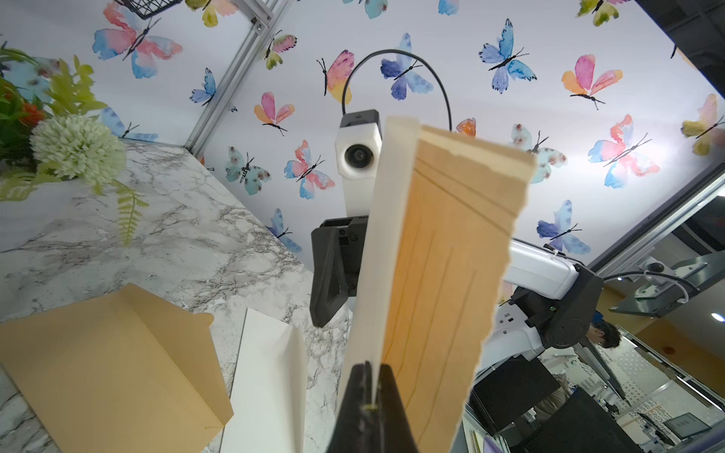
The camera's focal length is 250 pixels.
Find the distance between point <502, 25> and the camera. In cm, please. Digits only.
59.9

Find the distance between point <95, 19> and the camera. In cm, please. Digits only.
42.0

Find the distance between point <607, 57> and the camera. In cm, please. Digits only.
57.4

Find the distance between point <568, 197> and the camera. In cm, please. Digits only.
64.6

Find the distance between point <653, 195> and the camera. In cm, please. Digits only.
61.1

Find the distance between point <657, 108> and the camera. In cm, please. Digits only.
57.5

